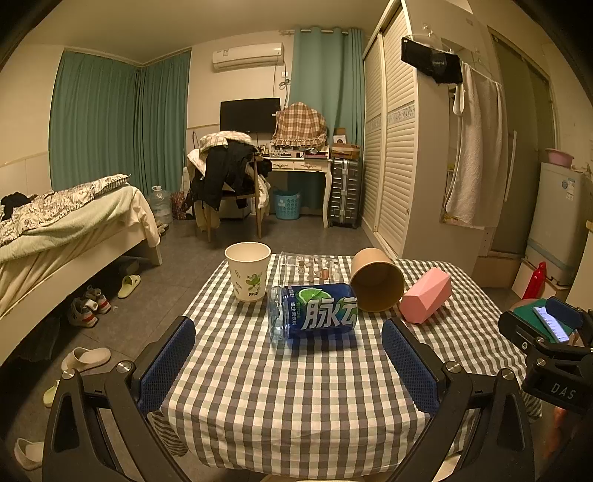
Prompt: Going by the photo, to move the brown paper cup at pixel (377, 283) to where the white paper cup at pixel (245, 266) is, would you go right or left?
Response: left

Prompt: Is a gripper opening of 90mm too small to fit around the white paper cup at pixel (245, 266)? Answer yes or no.
Response: no

